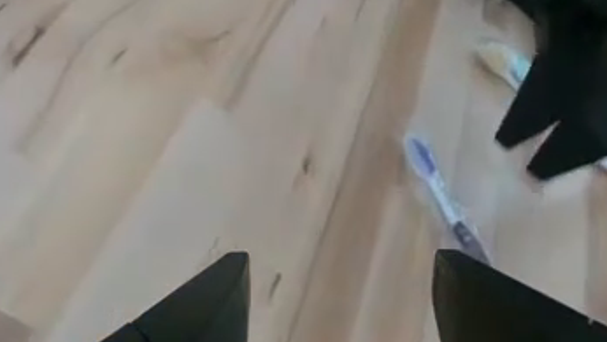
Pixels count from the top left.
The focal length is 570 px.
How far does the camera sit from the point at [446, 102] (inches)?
From the lens, the point at [446, 102] is about 16.9 inches away.
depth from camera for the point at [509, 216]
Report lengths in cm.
The z-distance from the camera to the point at [509, 216] is 40.9 centimetres.
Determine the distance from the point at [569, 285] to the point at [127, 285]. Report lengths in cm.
The point at [569, 285] and the point at [127, 285] are 31.8 centimetres apart.
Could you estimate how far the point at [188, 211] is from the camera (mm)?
In this image, the depth of the point at [188, 211] is roughly 278 millimetres.
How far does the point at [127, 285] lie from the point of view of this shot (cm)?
The point at [127, 285] lies at roughly 24.6 centimetres from the camera.
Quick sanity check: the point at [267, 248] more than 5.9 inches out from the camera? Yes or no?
Yes.
